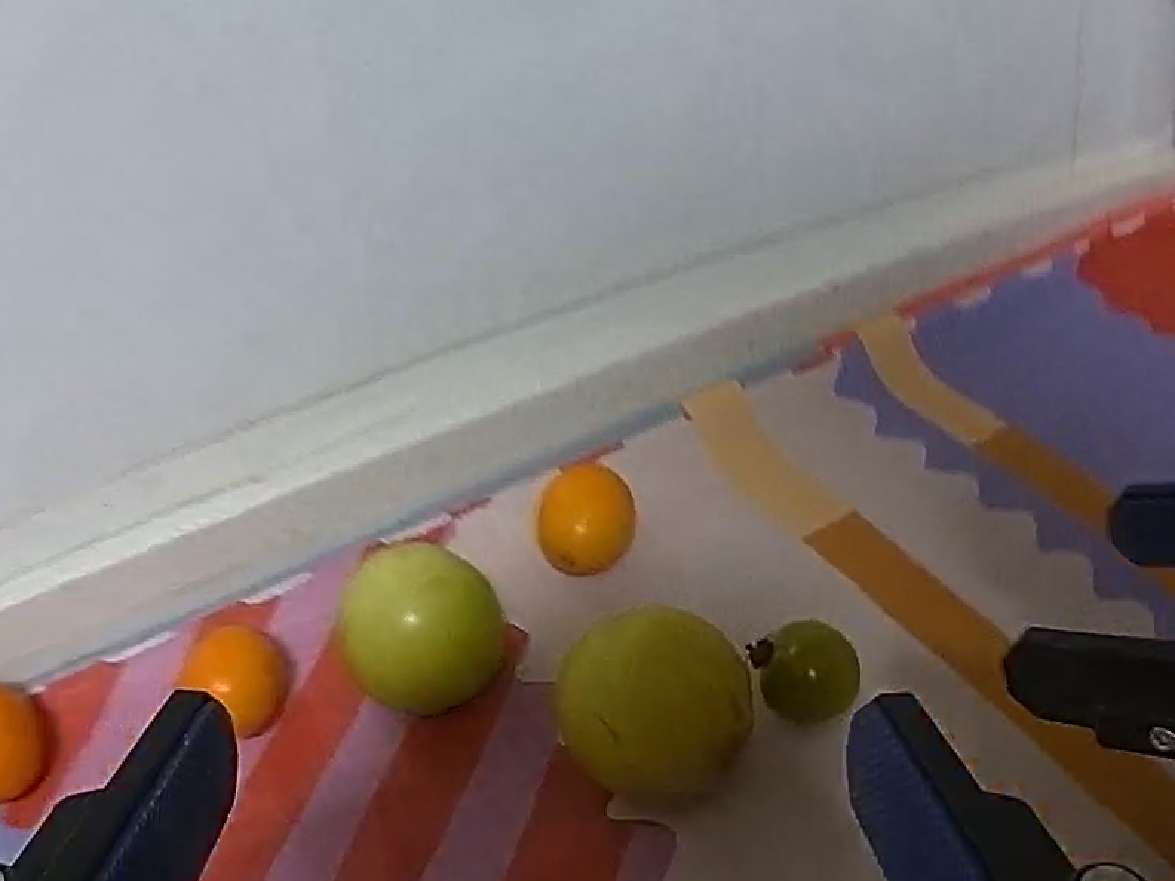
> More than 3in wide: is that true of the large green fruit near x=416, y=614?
no
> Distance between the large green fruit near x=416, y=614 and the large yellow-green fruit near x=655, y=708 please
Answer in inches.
2.9in
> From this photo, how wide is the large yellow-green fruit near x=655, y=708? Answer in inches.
1.9in
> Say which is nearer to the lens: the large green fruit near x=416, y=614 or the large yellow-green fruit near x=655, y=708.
the large yellow-green fruit
